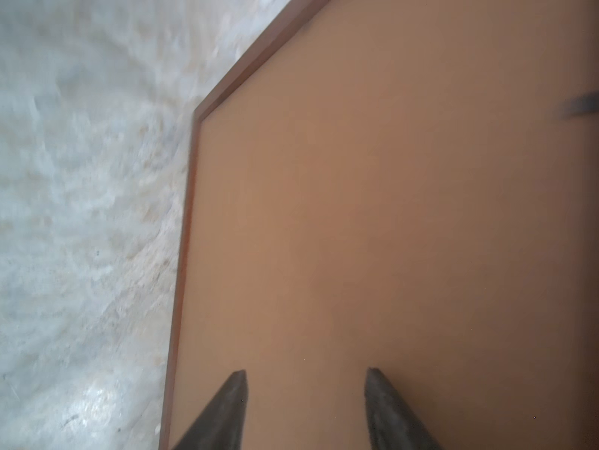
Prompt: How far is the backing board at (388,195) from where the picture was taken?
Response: About 9.6 centimeters

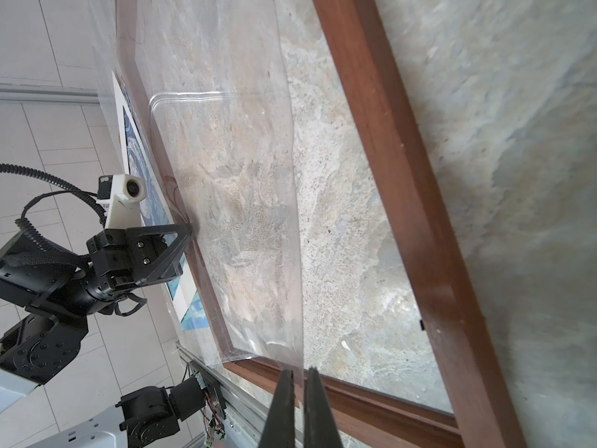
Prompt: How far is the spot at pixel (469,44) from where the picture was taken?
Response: About 8.0 centimeters

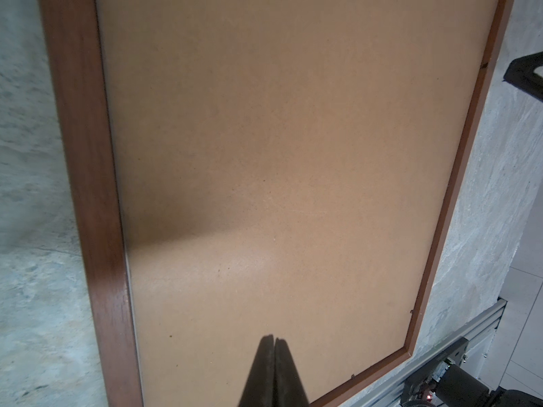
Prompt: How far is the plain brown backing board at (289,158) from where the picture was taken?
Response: About 14.8 centimeters

